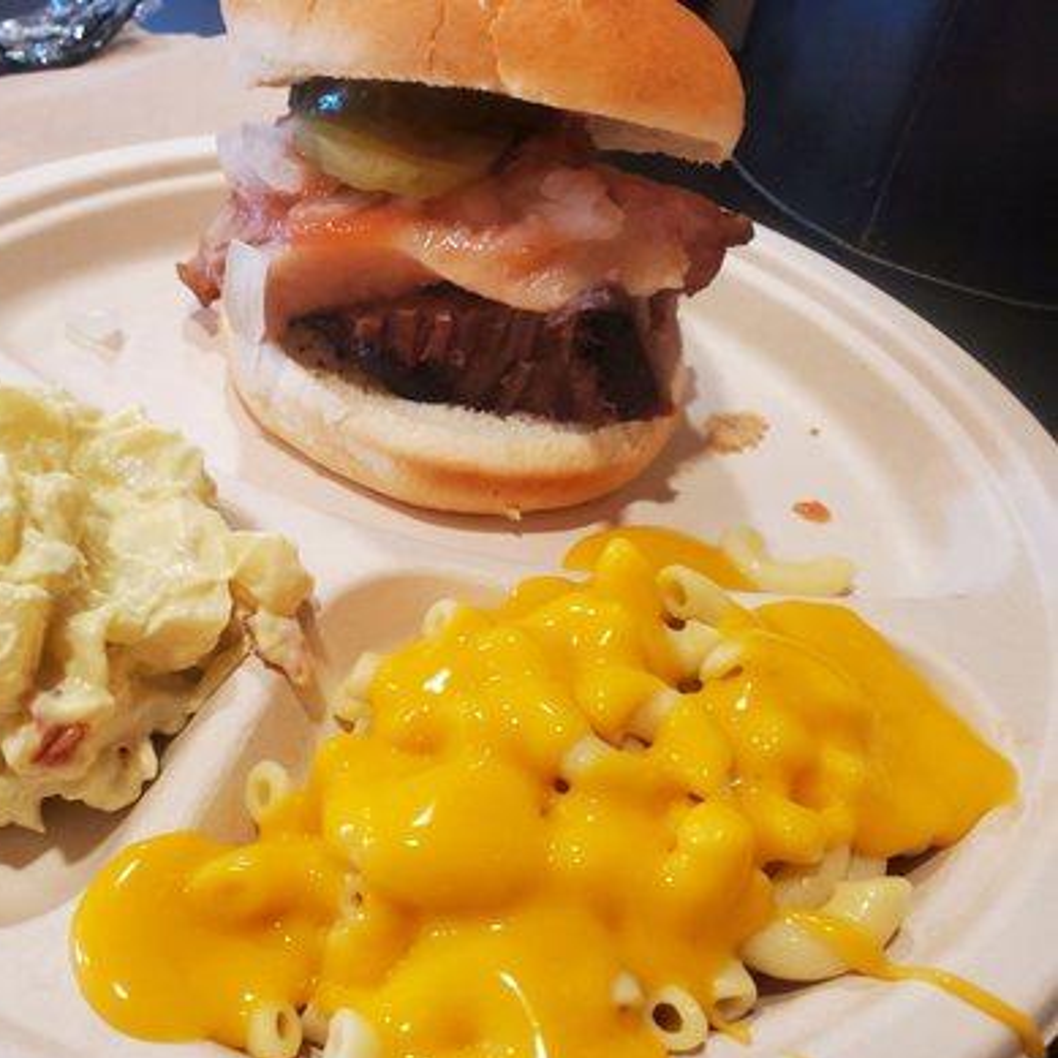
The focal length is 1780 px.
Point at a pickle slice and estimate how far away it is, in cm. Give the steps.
Pixel: (395, 156)
Endpoints: (295, 142), (493, 164)
Apparent size = sqrt((493 - 295)^2 + (164 - 142)^2) = 199 px
Physical size ≈ 4.0 cm
Depth = focal length * physical size / apparent size = 1780 * 4.0 / 199 = 35.8 cm
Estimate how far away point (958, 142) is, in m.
0.441
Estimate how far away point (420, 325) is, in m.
0.360
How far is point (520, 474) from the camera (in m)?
0.361
